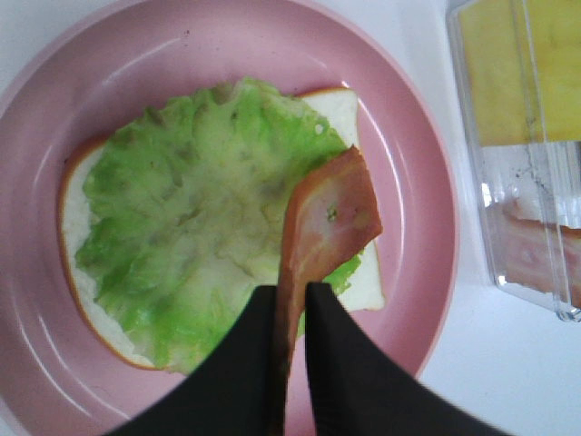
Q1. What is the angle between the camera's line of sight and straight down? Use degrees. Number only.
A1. 27

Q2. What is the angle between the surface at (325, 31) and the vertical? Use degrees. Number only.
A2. 29

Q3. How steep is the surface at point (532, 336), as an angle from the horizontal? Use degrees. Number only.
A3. 0

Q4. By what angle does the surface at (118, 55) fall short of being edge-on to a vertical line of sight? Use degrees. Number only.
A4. 50

